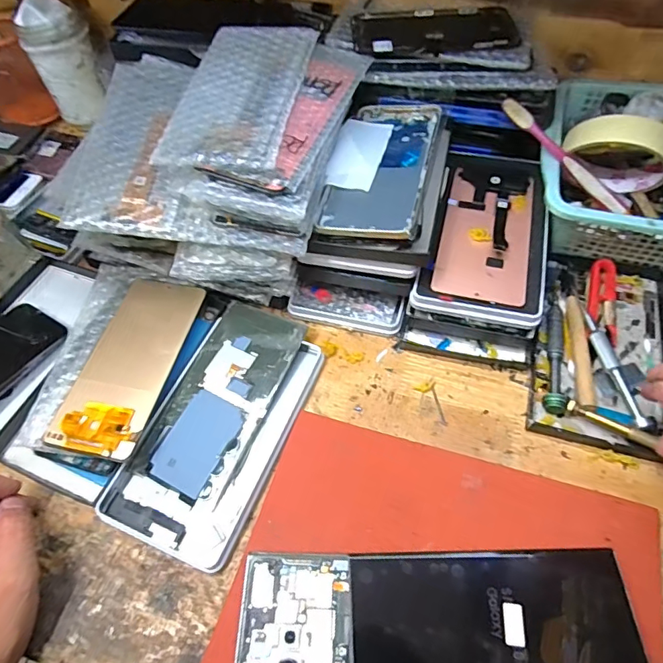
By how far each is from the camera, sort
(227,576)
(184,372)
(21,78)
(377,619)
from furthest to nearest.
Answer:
(21,78) > (184,372) > (227,576) > (377,619)

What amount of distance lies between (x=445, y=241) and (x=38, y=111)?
56.4 centimetres

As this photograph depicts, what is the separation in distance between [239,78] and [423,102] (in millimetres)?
168

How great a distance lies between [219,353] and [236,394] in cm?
4.1

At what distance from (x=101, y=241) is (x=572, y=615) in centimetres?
43.9

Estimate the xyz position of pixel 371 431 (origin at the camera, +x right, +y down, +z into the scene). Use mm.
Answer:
(30, 76, 365)

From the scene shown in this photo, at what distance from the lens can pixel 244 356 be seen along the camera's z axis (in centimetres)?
39.3

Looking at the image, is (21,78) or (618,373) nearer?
(618,373)

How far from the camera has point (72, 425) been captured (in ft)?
1.17

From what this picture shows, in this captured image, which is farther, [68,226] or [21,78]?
[21,78]

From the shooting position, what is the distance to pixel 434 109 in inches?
16.78

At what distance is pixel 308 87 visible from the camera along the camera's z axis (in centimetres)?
37.1

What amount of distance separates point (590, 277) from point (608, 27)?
0.22 m

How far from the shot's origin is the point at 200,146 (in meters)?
0.32

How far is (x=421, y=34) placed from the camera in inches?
15.92

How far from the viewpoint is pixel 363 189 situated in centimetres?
38.0

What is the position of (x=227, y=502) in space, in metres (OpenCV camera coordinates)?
(-0.075, 0.123, 0.344)

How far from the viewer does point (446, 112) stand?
0.43 meters

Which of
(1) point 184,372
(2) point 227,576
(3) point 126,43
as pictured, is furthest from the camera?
(3) point 126,43

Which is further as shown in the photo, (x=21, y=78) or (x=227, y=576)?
(x=21, y=78)

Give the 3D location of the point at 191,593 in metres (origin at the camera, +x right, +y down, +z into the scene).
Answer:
(-0.091, 0.171, 0.314)

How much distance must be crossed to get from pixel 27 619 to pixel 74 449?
0.11m

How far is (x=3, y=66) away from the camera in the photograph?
567 mm
